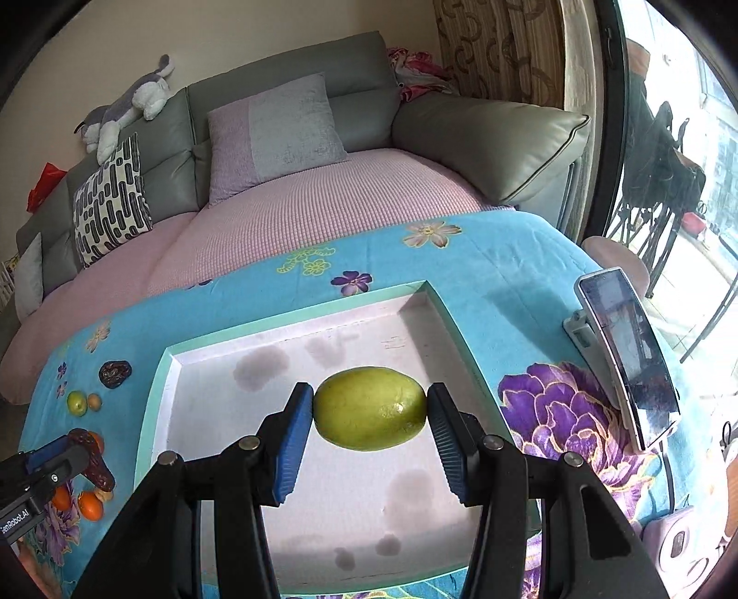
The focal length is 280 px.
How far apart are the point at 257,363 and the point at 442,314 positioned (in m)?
0.180

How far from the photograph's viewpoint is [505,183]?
1.363ft

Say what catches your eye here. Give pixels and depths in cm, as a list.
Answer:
- green fruit (369,408): 10.5 cm

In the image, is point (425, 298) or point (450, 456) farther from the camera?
point (425, 298)

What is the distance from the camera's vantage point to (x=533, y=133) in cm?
37.1

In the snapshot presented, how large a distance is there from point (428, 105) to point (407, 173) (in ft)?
1.240

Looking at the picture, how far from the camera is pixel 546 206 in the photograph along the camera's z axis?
46.2 centimetres

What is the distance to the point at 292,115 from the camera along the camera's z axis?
2.012ft

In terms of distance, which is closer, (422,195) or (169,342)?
(169,342)

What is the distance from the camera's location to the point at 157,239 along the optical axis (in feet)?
2.130

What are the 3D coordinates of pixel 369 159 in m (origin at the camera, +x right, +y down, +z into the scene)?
(0.004, -0.407, 0.650)

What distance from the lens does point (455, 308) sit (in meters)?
0.268

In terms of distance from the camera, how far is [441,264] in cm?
31.8

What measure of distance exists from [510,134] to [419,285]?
0.399 metres

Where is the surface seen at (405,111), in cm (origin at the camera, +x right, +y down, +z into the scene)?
(12.3, -66.5, 73.5)

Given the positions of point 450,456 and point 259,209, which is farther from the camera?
point 259,209

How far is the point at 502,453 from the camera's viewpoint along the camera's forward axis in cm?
6.7

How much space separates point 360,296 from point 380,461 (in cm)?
14.7
